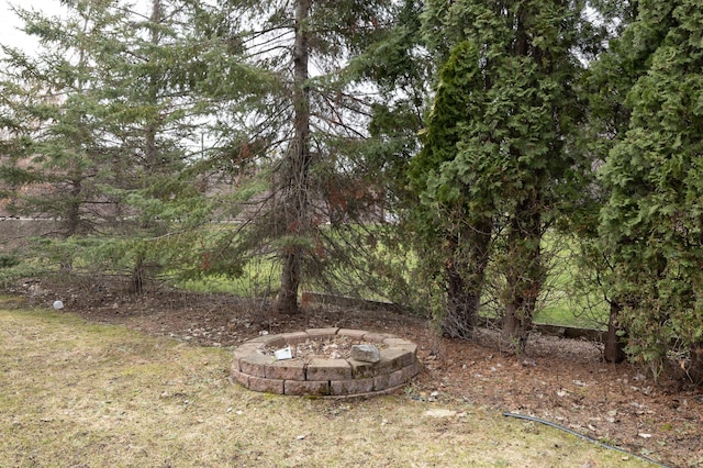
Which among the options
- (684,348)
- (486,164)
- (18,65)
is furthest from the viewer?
(18,65)

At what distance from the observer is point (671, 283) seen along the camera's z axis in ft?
11.3

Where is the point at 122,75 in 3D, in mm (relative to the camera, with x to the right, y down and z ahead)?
(-2948, -2043, 6477)

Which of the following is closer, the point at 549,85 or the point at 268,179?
the point at 549,85

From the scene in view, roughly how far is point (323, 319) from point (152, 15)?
5.82 meters

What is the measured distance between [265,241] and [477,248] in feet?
8.18

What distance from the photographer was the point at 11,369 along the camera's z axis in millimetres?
4648

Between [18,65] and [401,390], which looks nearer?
[401,390]

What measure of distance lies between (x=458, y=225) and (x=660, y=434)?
226cm

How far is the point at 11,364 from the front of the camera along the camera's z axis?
4.83 meters

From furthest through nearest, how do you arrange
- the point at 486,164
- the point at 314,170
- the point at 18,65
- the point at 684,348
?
the point at 18,65 > the point at 314,170 > the point at 486,164 > the point at 684,348

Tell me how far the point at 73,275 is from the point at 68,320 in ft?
4.06

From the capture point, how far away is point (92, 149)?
7.67m

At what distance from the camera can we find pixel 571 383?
4.14m

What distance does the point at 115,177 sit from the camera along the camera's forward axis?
26.2ft

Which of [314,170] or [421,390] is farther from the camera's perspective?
[314,170]

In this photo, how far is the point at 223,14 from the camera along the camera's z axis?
20.5 ft

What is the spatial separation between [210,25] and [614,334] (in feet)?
18.6

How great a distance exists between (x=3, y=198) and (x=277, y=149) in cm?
477

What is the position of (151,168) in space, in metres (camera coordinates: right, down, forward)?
(-3.07, -1.00, 7.71)

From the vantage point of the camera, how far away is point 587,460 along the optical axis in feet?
9.50

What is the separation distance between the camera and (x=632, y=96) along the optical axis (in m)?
3.69

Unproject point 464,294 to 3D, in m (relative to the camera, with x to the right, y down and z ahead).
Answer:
(1.18, 0.64, 5.27)
